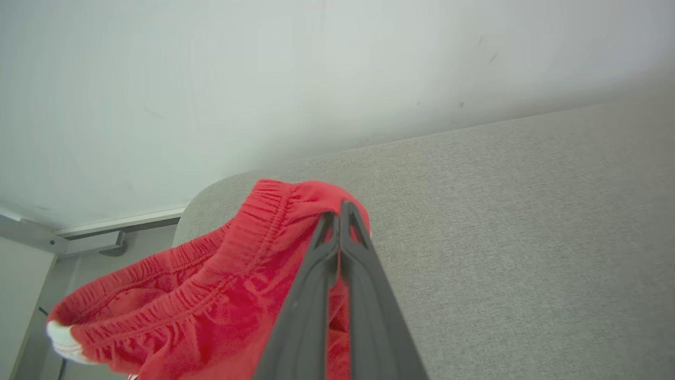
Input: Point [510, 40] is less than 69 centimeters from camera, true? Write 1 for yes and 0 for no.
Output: 1
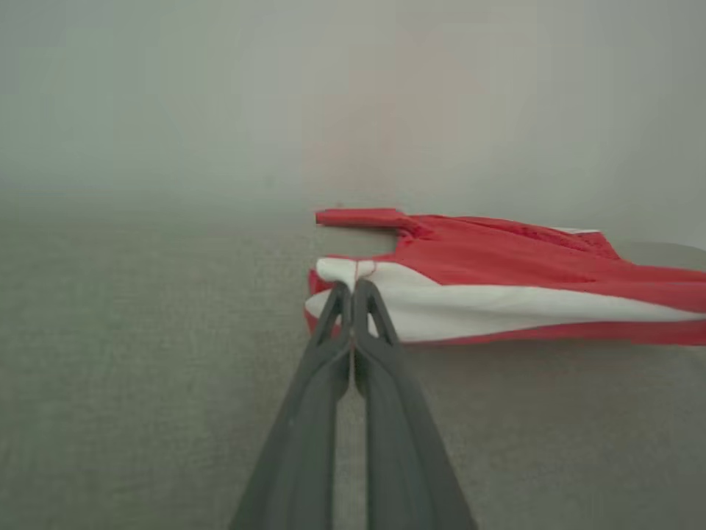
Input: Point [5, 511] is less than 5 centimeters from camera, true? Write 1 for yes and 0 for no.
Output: 0
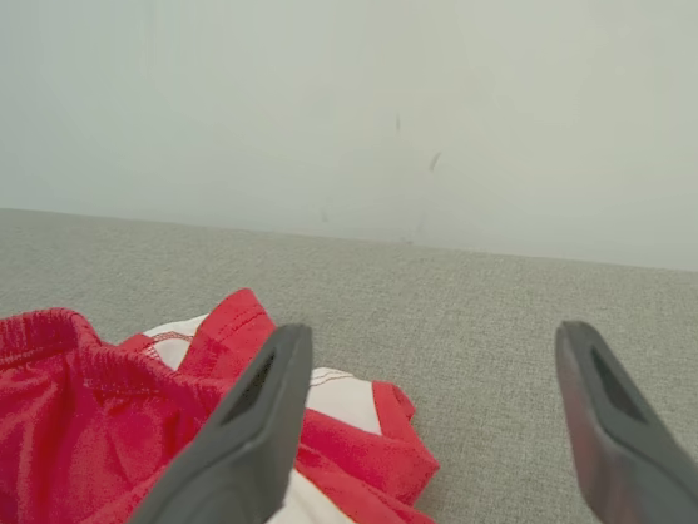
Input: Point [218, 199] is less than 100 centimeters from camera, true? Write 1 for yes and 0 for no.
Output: 1
